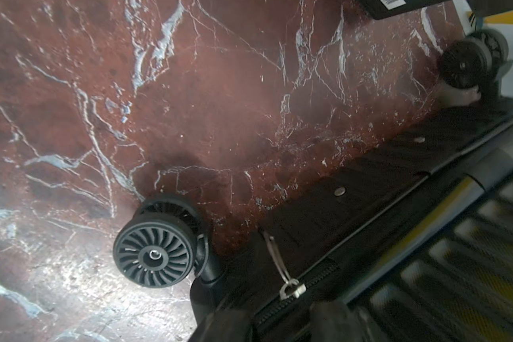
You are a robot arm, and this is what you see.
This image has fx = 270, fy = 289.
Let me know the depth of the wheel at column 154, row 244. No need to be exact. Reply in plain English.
The distance from the camera to the wheel at column 154, row 244 is 0.17 m.

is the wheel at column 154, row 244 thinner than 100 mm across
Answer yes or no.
yes

